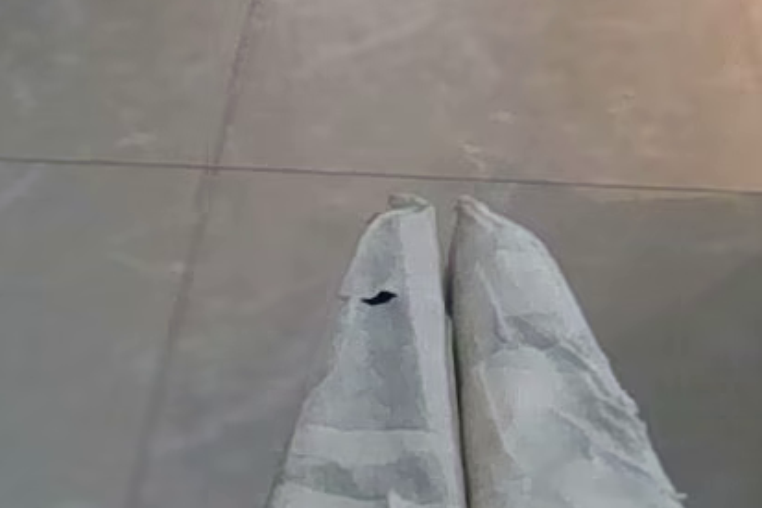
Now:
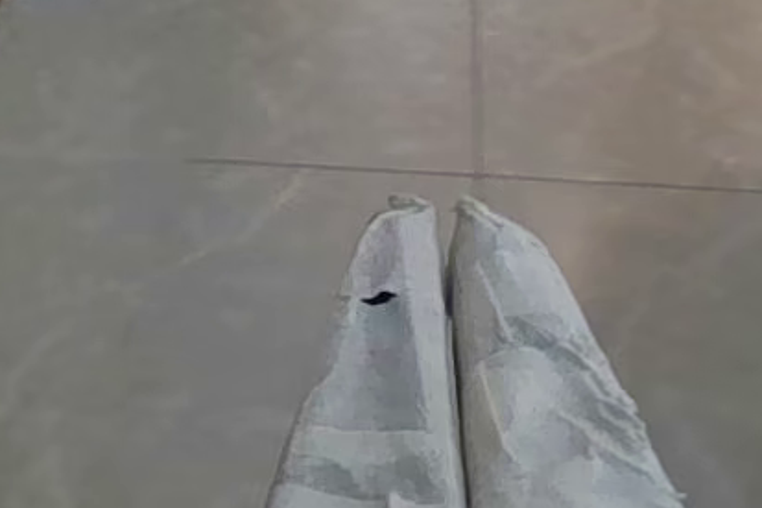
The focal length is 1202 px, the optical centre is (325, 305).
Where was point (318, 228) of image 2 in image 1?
[41, 221]
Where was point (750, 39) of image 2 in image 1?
[522, 29]
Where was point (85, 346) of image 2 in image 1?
out of view
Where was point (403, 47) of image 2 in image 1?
[171, 40]
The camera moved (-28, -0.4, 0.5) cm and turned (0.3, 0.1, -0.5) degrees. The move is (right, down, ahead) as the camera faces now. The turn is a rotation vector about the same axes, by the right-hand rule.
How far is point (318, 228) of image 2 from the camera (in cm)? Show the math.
In image 1: (41, 221)
Lens distortion: small
Without the rotation = (41, 221) rotated by (-0.3, -0.1, 0.5) degrees = (40, 225)
Disparity in x = 40 - 318 = -278 px
Pixels from centre = 40 - 325 = -285 px
Depth = (focal length * move right - pixels from centre * move ahead) / disparity = (1202 * (-28) - (-285) * 0.5) / (-278) = (-33656 - (-142.5)) / (-278) = -33513.5 / (-278) = 120.6 cm
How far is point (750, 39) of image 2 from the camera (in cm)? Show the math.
In image 1: (522, 29)
Lens distortion: small
Without the rotation = (522, 29) rotated by (-0.3, -0.1, 0.5) degrees = (522, 37)
Disparity in x = 522 - 750 = -228 px
Pixels from centre = 522 - 325 = 197 px
Depth = (focal length * move right - pixels from centre * move ahead) / disparity = (1202 * (-28) - 197 * 0.5) / (-228) = (-33656 - 98.5) / (-228) = -33754.5 / (-228) = 148.0 cm
